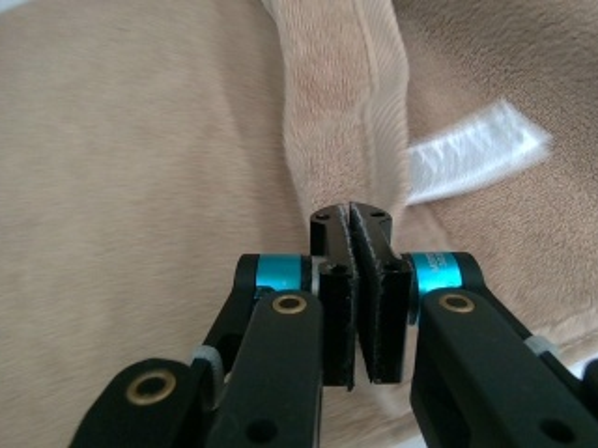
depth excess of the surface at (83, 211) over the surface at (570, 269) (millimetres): 52
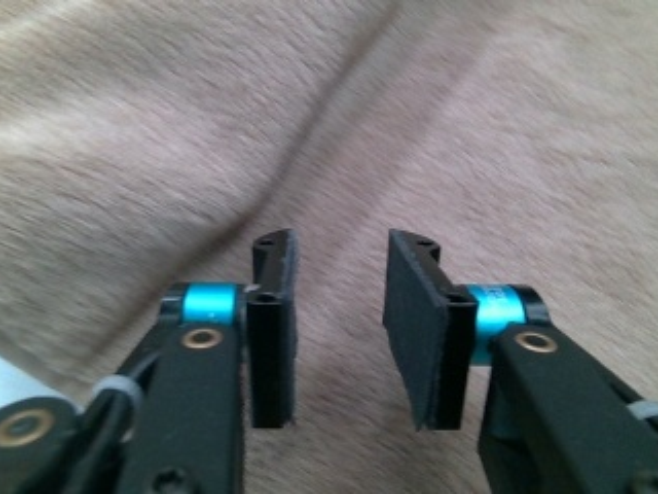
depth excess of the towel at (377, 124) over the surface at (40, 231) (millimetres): 77
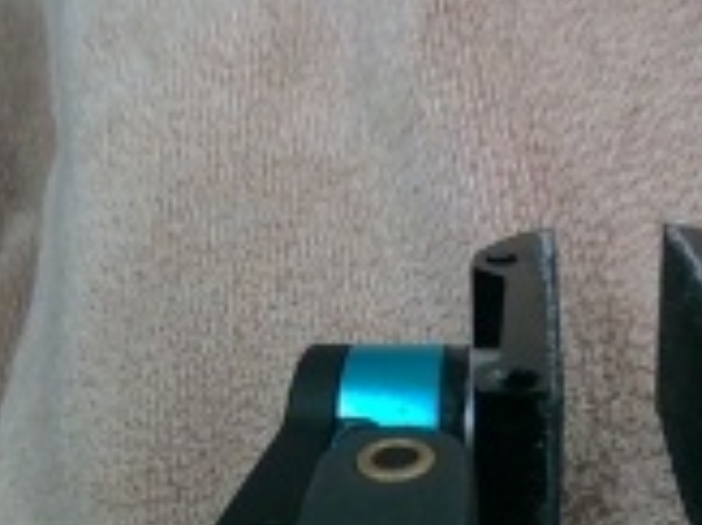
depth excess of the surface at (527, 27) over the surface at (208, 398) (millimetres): 31
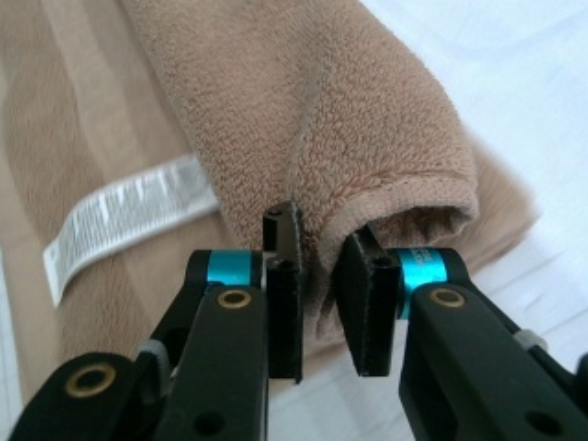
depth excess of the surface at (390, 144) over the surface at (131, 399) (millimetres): 53
